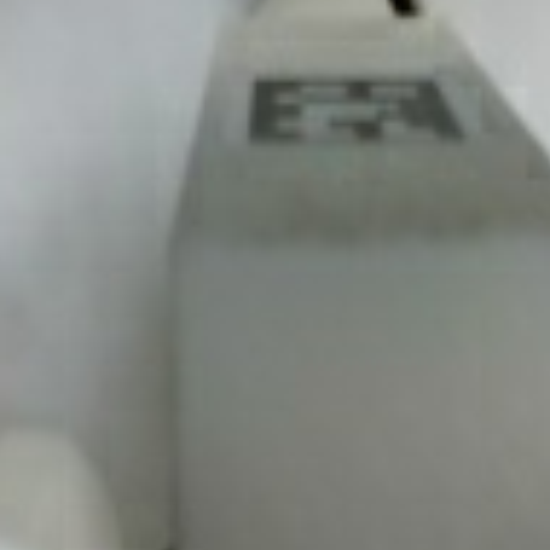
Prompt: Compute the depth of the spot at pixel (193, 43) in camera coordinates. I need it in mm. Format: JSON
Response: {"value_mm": 153}

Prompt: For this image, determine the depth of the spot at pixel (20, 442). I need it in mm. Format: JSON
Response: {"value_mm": 162}

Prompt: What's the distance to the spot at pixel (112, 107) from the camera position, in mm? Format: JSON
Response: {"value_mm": 155}

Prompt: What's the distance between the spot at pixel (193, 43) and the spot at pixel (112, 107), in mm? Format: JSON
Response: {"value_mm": 15}

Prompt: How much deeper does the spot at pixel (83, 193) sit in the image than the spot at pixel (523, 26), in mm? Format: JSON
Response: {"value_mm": 32}

